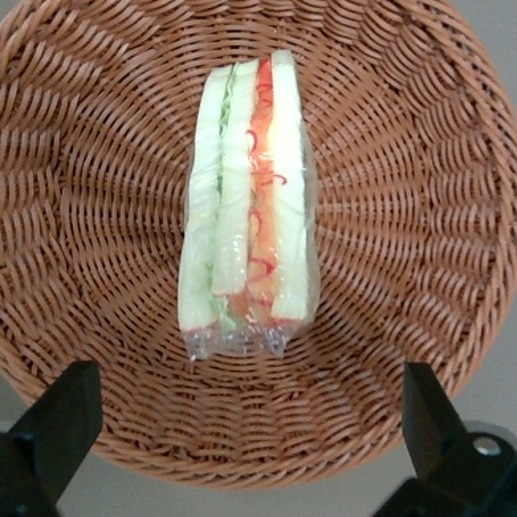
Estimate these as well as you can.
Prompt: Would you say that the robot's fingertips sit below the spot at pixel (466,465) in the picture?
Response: no

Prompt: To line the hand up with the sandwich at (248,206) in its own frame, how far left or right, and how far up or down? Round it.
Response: left 1 cm, up 4 cm

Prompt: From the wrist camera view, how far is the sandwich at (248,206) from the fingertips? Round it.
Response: 7 cm

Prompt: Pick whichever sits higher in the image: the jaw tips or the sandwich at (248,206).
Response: the sandwich at (248,206)

